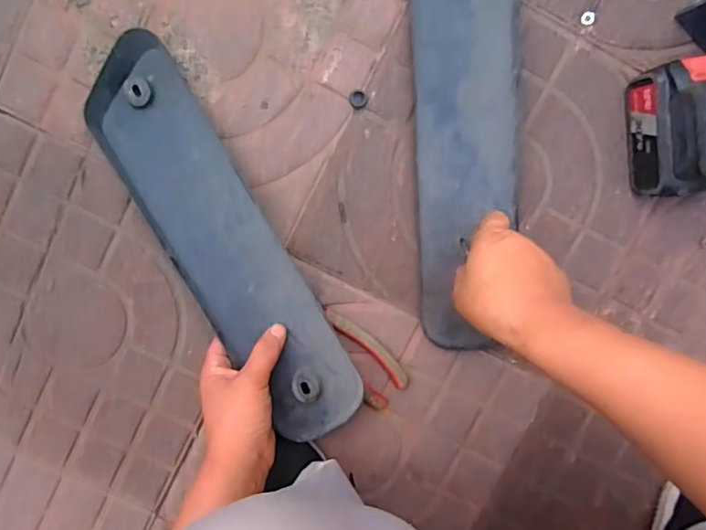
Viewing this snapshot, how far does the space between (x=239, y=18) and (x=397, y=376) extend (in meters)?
0.36

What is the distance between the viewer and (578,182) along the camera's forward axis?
52.1cm

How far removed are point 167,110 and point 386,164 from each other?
0.672 feet

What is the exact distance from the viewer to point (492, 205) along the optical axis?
0.50 metres

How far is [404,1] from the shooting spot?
480mm

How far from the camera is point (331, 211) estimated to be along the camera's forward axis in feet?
1.63

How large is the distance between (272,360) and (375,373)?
128 mm

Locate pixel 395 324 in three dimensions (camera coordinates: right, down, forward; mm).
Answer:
(41, 58, 521)

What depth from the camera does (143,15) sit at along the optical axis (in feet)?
1.50

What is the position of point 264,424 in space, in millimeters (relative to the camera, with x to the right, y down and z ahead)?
(-72, 128, 421)

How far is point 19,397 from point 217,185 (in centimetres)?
28.3

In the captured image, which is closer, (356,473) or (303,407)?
(303,407)

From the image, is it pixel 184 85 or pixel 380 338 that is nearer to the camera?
pixel 184 85

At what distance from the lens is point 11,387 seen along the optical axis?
486mm

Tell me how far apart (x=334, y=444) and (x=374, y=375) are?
0.08 metres

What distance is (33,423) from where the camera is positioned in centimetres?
49.4

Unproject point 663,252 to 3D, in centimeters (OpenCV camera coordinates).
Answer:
(29.9, -1.2, 53.5)

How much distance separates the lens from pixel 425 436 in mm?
541

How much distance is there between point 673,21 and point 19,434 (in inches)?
28.71

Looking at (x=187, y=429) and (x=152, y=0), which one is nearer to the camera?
(x=152, y=0)

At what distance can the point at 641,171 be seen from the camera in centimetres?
50.4
